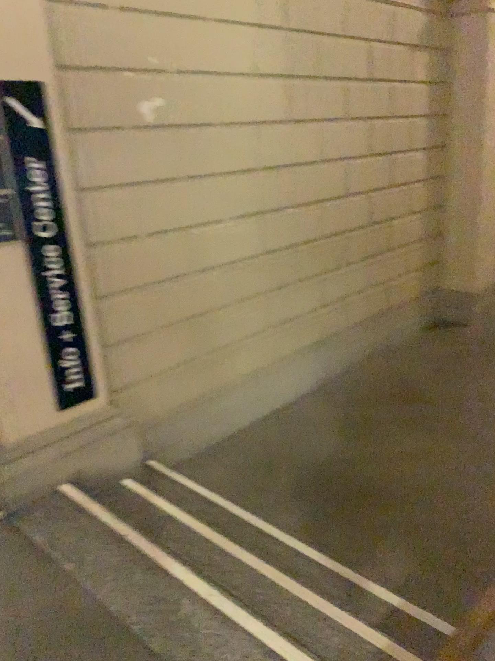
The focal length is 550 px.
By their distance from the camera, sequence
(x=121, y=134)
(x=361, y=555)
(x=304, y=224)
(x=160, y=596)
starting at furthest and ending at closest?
(x=304, y=224)
(x=121, y=134)
(x=361, y=555)
(x=160, y=596)

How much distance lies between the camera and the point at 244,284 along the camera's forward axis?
12.4 ft

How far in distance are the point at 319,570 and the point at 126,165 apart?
87.2 inches

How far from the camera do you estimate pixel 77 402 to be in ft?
9.23

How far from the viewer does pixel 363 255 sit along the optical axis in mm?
4762

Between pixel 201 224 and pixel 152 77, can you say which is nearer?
pixel 152 77

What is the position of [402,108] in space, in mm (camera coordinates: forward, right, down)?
(4840, 1347, -1927)

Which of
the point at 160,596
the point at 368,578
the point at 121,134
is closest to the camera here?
the point at 160,596

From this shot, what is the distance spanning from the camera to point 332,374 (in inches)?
184

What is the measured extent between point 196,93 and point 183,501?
89.7 inches

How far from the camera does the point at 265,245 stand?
385cm

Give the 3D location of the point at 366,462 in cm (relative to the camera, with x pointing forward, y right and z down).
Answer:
(343, 73, 83)

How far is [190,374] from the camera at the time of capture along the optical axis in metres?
3.56

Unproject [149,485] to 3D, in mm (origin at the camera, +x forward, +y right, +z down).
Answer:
(2975, -533, 844)

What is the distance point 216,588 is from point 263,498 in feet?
3.35

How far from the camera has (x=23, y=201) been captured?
242 centimetres

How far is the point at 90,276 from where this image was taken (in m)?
2.89

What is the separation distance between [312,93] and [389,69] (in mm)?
1105

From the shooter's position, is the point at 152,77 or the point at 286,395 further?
the point at 286,395

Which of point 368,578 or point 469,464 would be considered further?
point 469,464

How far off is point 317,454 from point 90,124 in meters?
2.35

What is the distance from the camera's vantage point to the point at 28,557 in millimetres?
2215

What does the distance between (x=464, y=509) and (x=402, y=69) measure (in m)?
3.65
